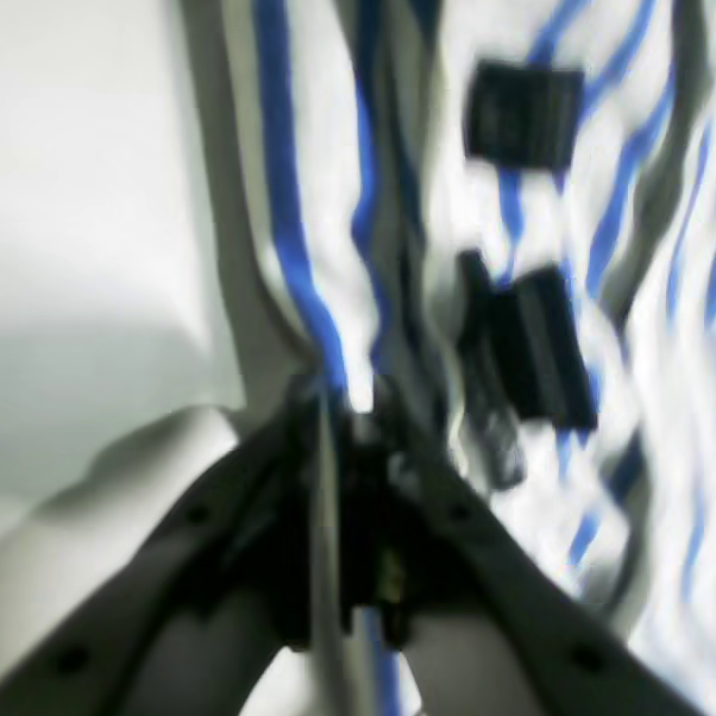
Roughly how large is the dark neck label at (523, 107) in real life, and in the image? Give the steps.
Actual size ≈ 2.2 cm
Edge pixels: (516, 169), (528, 65)
Size in the image = √((528 − 516)² + (169 − 65)²) = 105 px
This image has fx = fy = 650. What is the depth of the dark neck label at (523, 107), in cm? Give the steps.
Depth = focal length × actual size ÷ size in the image = 650 × 2.2 ÷ 105 = 13.6 cm
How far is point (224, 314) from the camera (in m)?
0.129
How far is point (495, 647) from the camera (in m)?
0.067
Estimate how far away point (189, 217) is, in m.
0.123
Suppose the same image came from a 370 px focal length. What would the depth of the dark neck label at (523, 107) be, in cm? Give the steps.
Depth = focal length × actual size ÷ size in the image = 370 × 2.2 ÷ 105 = 7.8 cm
